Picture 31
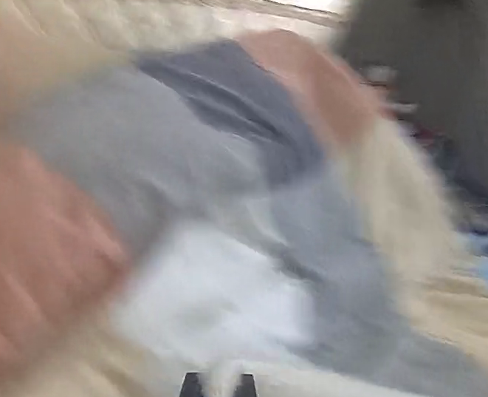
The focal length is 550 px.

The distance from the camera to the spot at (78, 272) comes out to 13.5 inches.
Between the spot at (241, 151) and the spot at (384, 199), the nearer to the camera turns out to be the spot at (241, 151).
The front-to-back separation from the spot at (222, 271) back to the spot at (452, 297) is 7.3 inches.
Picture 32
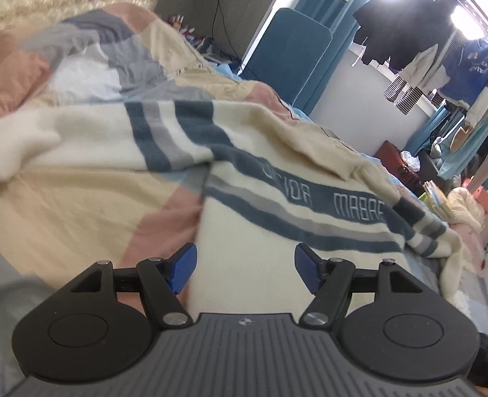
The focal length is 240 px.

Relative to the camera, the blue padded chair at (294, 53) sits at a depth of 48.5 inches.
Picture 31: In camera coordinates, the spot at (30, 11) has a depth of 22.8 inches.
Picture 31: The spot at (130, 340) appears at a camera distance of 13.8 inches.
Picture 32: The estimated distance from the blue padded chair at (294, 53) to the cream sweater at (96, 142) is 52.1 inches.
